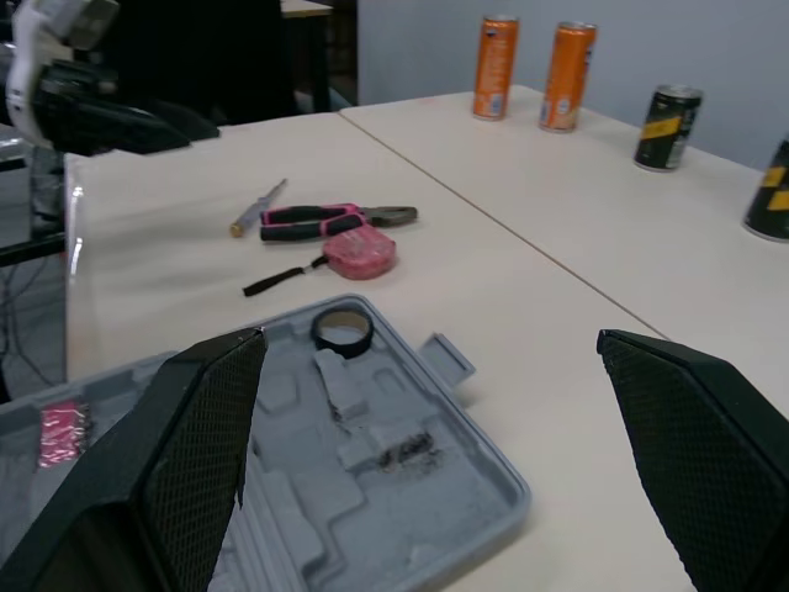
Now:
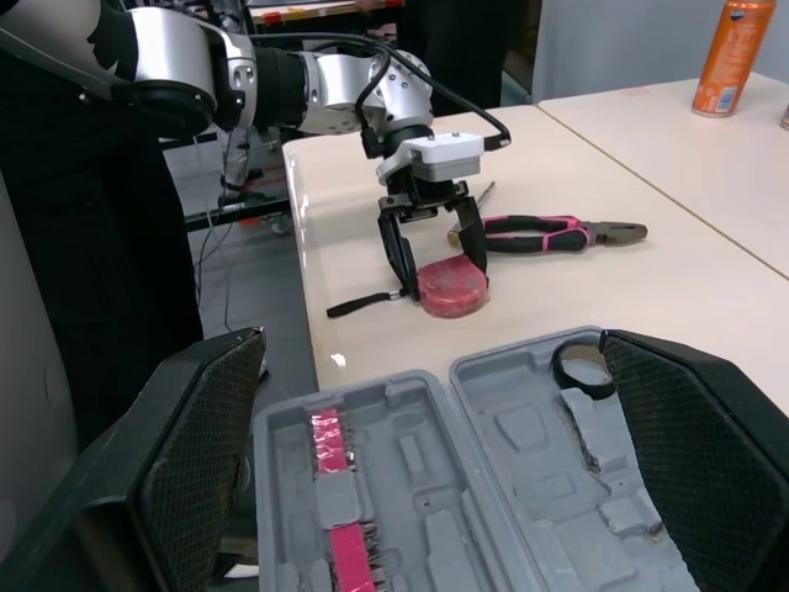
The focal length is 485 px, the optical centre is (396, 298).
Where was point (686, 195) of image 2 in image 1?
[457, 182]
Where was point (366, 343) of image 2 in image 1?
[130, 338]
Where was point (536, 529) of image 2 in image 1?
[271, 480]
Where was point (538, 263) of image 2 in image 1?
[316, 248]
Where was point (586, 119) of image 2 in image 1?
[383, 123]
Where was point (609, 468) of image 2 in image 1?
[350, 414]
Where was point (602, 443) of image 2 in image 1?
[346, 394]
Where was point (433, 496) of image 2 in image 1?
hidden
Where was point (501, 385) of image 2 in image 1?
hidden
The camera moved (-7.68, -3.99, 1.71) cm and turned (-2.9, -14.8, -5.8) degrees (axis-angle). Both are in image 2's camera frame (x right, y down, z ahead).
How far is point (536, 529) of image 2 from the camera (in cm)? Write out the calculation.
Same point in image 1: (271, 480)
Lens distortion: small
With the camera's turn undone = (271, 480) rotated by (2.9, 14.8, 5.8) degrees = (384, 440)
Disparity in x = 384 - 536 = -152 px
Pixels from centre = 384 - 396 = -12 px
Depth = (focal length × move right - pixels from centre × move ahead) / disparity = (485 × (-7.68) - (-12) × 1.71) / (-152) = (-3724.8 - (-20.52)) / (-152) = -3704.28 / (-152) = 24.4 cm
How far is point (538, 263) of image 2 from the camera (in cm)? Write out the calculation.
Same point in image 1: (316, 248)
Lens distortion: small
With the camera's turn undone = (316, 248) rotated by (2.9, 14.8, 5.8) degrees = (449, 222)
Disparity in x = 449 - 538 = -89 px
Pixels from centre = 449 - 396 = 53 px
Depth = (focal length × move right - pixels from centre × move ahead) / disparity = (485 × (-7.68) - 53 × 1.71) / (-89) = (-3724.8 - 90.63) / (-89) = -3815.43 / (-89) = 42.9 cm
